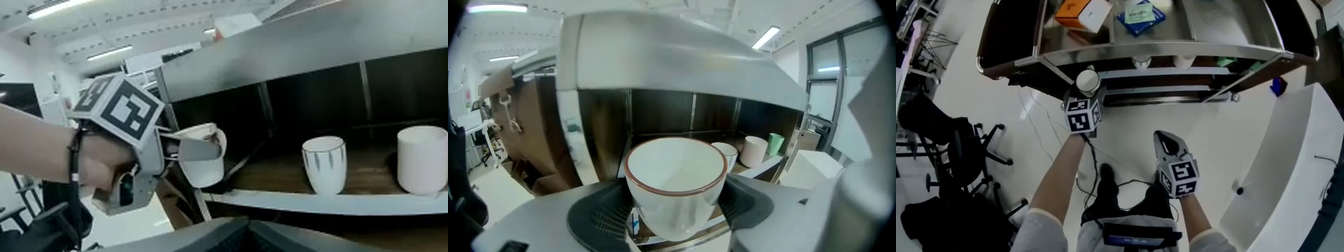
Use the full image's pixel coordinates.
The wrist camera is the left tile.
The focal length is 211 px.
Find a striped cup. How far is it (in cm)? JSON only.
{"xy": [324, 163], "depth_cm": 33.9}
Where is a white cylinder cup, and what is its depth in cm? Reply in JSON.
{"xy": [423, 160], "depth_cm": 26.9}
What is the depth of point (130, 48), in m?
4.498
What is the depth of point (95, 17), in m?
3.239
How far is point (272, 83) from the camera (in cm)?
78.1
